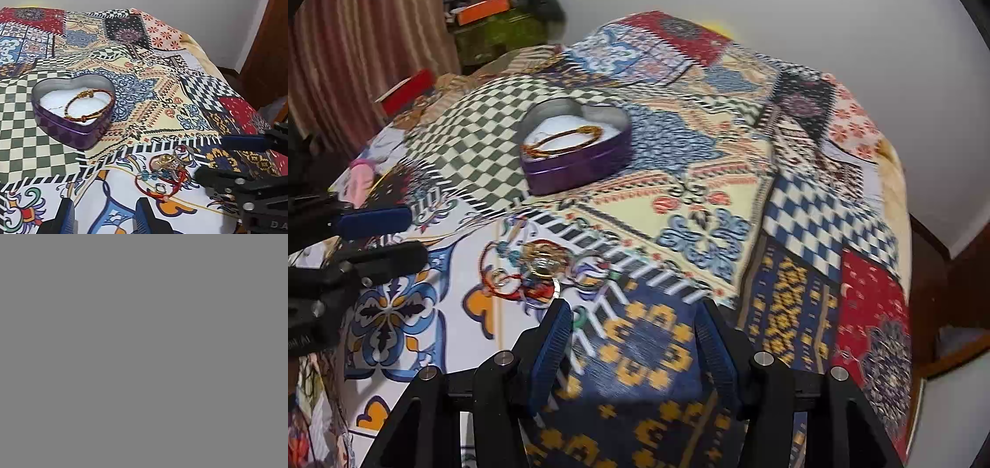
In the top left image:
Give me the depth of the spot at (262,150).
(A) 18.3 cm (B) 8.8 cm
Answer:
A
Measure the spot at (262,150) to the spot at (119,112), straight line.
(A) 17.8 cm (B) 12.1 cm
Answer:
A
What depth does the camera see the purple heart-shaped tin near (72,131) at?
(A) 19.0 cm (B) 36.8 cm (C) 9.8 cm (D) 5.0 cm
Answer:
A
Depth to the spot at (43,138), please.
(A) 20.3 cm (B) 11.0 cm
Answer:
A
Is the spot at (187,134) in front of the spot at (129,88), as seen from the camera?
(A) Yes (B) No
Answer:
A
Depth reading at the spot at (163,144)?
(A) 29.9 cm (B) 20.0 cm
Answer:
B
